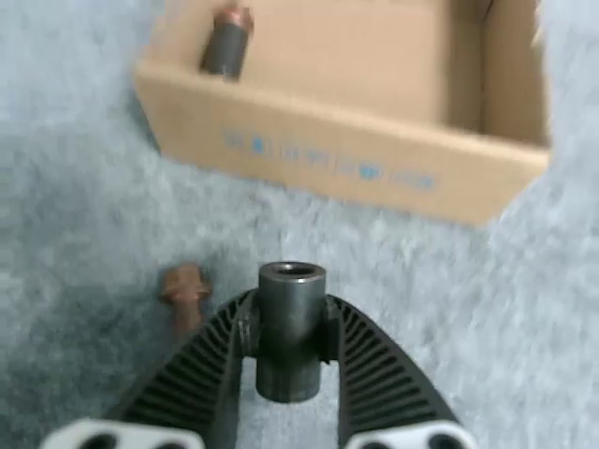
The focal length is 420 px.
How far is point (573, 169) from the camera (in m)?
0.212
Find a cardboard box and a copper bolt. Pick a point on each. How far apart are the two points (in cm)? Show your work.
Cardboard box: at (404, 105), depth ~ 21.9 cm
Copper bolt: at (185, 289), depth ~ 15.7 cm
Difference in the image plane ~ 12.8 cm
Depth difference = 21.9 - 15.7 = 6.2 cm
Distance = sqrt(difference in the image plane**2 + depth difference**2) = sqrt(12.8**2 + 6.2**2) = 14.2 cm
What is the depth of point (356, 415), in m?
0.081
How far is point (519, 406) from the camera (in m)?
0.158
